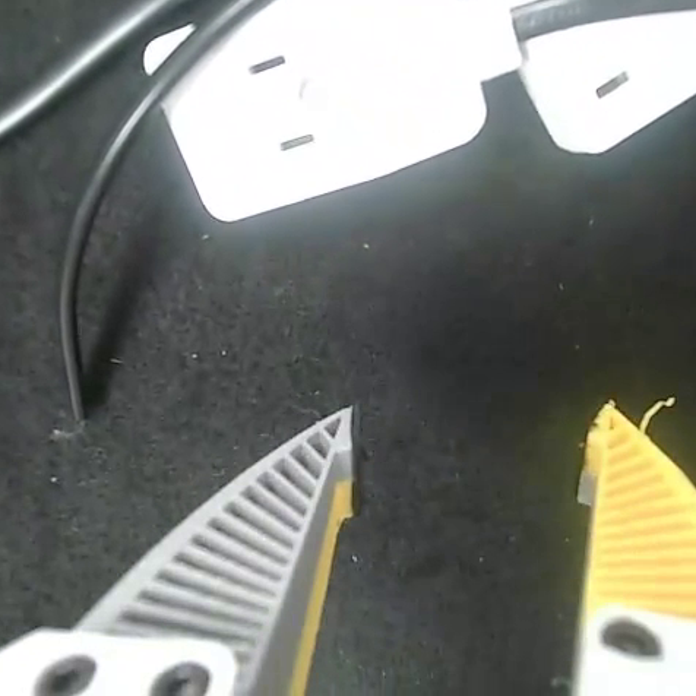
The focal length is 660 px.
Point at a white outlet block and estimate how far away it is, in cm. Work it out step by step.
Position in the image: (338, 89)
Endpoints: (174, 133), (512, 32)
Apparent size = √((512 - 174)² + (133 - 32)²) = 353 px
True size ≈ 5.7 cm
Depth = focal length · true size / apparent size = 660 · 5.7 / 353 = 10.7 cm
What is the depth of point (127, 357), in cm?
14.4
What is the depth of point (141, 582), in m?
0.084
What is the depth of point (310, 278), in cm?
13.9
